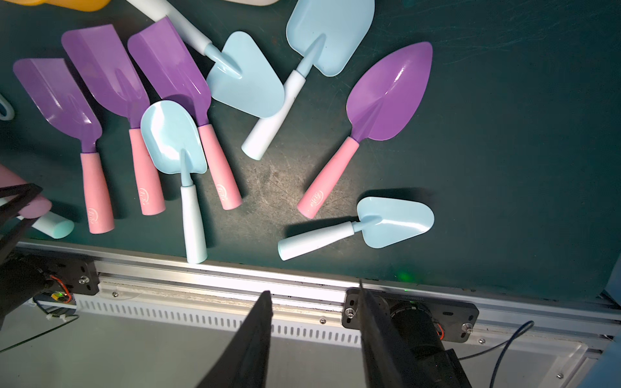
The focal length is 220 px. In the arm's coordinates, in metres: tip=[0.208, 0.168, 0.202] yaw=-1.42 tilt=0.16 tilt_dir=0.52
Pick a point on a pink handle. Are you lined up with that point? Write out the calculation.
Pink handle: at (322, 186)
Spot straight below the gripper: (320, 181)
Error right in the picture ≈ 0.002 m
Error up in the picture ≈ -0.005 m
Picture right, in the arm's axes = (cos(yaw), sin(yaw)) = (cos(-1.42), sin(-1.42)) = (0.150, -0.989)
Picture up, in the arm's axes = (-sin(yaw), cos(yaw)) = (0.989, 0.150)
Move = error right × picture right + error up × picture up = 0.002 × (0.150, -0.989) + (-0.005) × (0.989, 0.150) = (-0.005, -0.003) m
New position = tip + move = (0.208, 0.168) + (-0.005, -0.003) = (0.203, 0.165) m
Distance to move = √((-0.005)² + (-0.003)²) = 0.006 m
Lined up (within 0.02 m)? 0.006 < 0.02, so yes
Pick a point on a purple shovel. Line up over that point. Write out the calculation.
Purple shovel: at (385, 99)
Spot straight below the gripper: (320, 181)
Error right in the picture ≈ 0.070 m
Error up in the picture ≈ 0.086 m
Picture right, in the arm's axes = (cos(yaw), sin(yaw)) = (cos(-1.42), sin(-1.42)) = (0.150, -0.989)
Picture up, in the arm's axes = (-sin(yaw), cos(yaw)) = (0.989, 0.150)
Move = error right × picture right + error up × picture up = 0.070 × (0.150, -0.989) + 0.086 × (0.989, 0.150) = (0.096, -0.056) m
New position = tip + move = (0.208, 0.168) + (0.096, -0.056) = (0.304, 0.112) m
Distance to move = √(0.096² + (-0.056)²) = 0.111 m
Lined up to begin with (within 0.02 m)? 0.111 ≥ 0.02, so no
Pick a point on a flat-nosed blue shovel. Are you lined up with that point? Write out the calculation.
Flat-nosed blue shovel: at (393, 220)
Spot straight below the gripper: (320, 181)
Error right in the picture ≈ 0.094 m
Error up in the picture ≈ -0.051 m
Picture right, in the arm's axes = (cos(yaw), sin(yaw)) = (cos(-1.42), sin(-1.42)) = (0.150, -0.989)
Picture up, in the arm's axes = (-sin(yaw), cos(yaw)) = (0.989, 0.150)
Move = error right × picture right + error up × picture up = 0.094 × (0.150, -0.989) + (-0.051) × (0.989, 0.150) = (-0.036, -0.101) m
New position = tip + move = (0.208, 0.168) + (-0.036, -0.101) = (0.172, 0.067) m
Distance to move = √((-0.036)² + (-0.101)²) = 0.107 m
Lined up (within 0.02 m)? 0.107 ≥ 0.02, so no
